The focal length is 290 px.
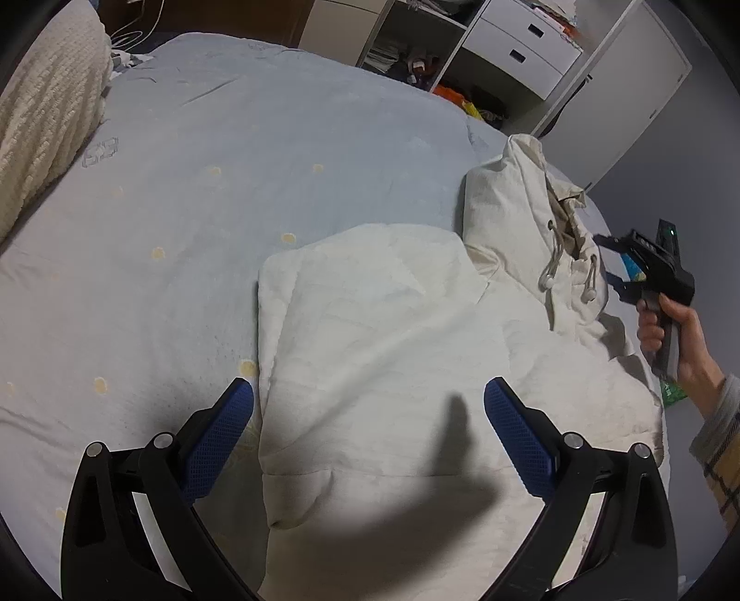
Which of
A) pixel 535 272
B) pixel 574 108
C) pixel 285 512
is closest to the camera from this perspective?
pixel 285 512

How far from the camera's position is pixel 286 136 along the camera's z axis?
315 mm

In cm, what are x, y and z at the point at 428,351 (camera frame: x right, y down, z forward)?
(3.2, 2.6, 15.7)

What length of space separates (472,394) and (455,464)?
0.132ft

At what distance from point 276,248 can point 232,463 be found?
0.165 m

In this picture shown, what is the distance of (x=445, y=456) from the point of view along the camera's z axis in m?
0.115

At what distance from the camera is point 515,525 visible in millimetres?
93

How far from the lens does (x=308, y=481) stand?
105 mm

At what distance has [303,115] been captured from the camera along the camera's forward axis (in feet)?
1.170

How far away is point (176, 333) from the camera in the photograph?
16.0 centimetres

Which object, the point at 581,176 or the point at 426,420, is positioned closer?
the point at 426,420

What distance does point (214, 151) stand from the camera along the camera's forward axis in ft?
0.862

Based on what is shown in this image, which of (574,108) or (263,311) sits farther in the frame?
(574,108)

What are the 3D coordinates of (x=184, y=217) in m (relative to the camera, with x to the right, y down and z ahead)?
(-0.166, -0.078, 0.208)

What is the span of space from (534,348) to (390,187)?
245 millimetres

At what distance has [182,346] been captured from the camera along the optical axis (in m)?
0.158

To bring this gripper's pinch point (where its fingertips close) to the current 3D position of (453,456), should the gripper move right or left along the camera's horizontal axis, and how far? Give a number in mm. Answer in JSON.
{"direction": "right", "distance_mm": 39}

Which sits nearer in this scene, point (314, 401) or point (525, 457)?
point (525, 457)

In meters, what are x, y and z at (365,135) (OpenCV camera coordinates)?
(-0.009, -0.253, 0.376)

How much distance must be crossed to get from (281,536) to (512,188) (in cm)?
35.0

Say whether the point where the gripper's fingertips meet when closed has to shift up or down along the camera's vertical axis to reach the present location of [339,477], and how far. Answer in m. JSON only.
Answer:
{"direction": "down", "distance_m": 0.039}

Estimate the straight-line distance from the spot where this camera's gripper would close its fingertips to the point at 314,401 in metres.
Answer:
0.030

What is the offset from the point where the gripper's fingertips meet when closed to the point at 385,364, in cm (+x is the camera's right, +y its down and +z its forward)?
(0.8, -0.4, 1.6)

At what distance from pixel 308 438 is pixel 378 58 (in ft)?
5.579

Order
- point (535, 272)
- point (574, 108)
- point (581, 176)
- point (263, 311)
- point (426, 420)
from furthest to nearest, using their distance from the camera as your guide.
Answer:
1. point (581, 176)
2. point (574, 108)
3. point (535, 272)
4. point (263, 311)
5. point (426, 420)

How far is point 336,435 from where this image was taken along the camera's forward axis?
0.117 metres

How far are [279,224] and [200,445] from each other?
0.207 metres
